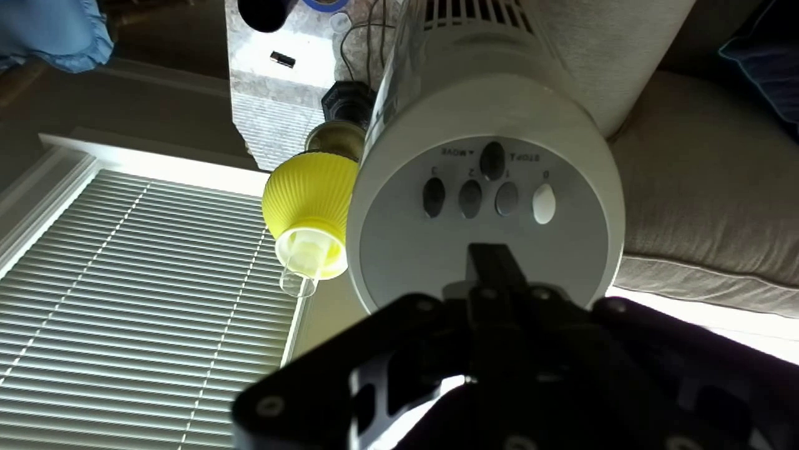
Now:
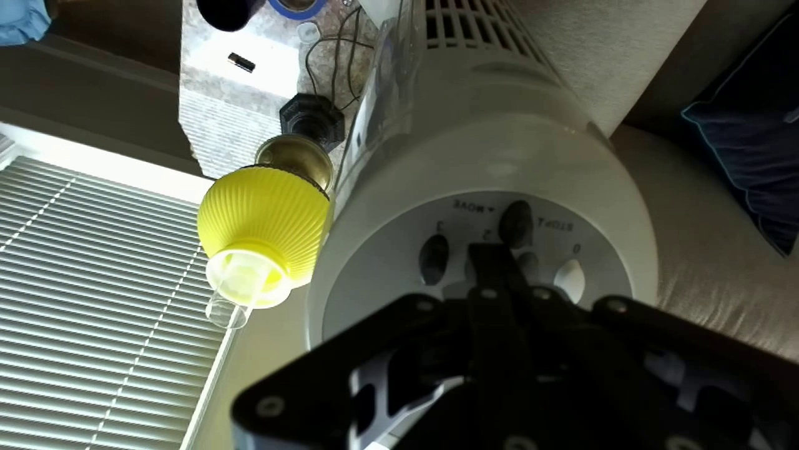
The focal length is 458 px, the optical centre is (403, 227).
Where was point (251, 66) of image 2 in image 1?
[291, 62]
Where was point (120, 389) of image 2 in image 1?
[212, 361]
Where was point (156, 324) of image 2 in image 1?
[235, 304]
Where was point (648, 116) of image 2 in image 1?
[685, 59]
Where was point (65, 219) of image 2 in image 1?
[147, 220]
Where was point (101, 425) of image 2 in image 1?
[201, 392]
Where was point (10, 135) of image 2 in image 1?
[92, 152]
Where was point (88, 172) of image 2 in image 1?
[161, 178]
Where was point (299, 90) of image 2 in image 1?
[337, 78]
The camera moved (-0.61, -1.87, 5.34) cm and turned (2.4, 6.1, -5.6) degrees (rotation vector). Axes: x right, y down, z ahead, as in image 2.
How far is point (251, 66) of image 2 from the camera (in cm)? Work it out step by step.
Match in image 1: (291, 62)
Lens distortion: small
Without the rotation = (291, 62) rotated by (-2.4, -6.1, 5.6) degrees = (256, 66)
Shift in x = 256 - 251 = 5 px, too small to triangulate
Depth by eye: about 87.2 cm
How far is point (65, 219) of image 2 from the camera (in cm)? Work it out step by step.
Match in image 1: (147, 220)
Lens distortion: small
Without the rotation = (147, 220) rotated by (-2.4, -6.1, 5.6) degrees = (80, 210)
Shift in x = 80 - 65 = 15 px
Pixels from centre = 80 - 403 = -323 px
Depth = (focal length * move right - pixels from centre * move ahead) / shift = (458 * (-0.61) - (-323) * 5.34) / 15 = (-279.38 - (-1724.82)) / 15 = 1445.44 / 15 = 96.4 cm
